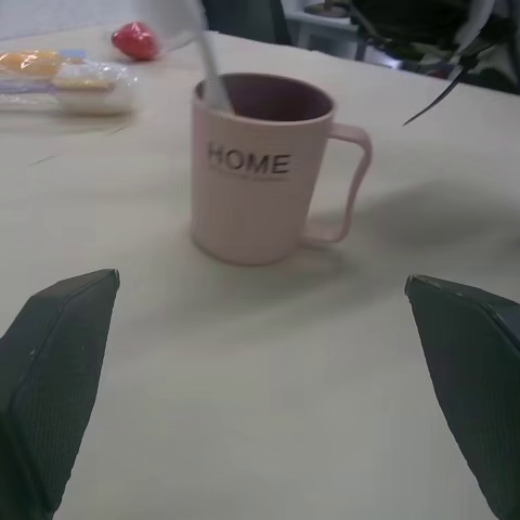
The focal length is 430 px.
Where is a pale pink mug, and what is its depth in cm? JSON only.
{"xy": [255, 157], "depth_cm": 22.3}
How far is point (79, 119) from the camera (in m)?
0.426
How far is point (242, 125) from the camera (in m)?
0.213
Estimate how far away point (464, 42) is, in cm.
24.9
